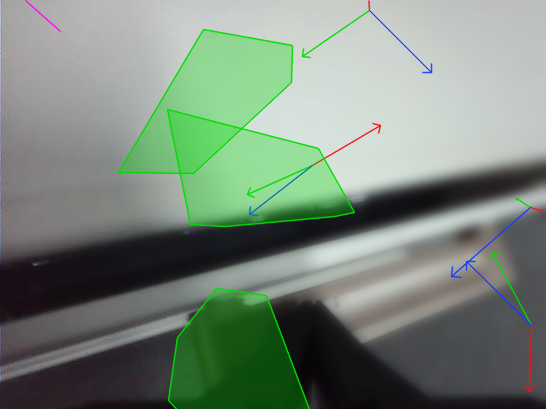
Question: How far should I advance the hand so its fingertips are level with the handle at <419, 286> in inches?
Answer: Roughly 1.0 inches.

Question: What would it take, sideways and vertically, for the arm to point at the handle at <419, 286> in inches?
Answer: Translate 1.4 inches right and 0.1 inches up.

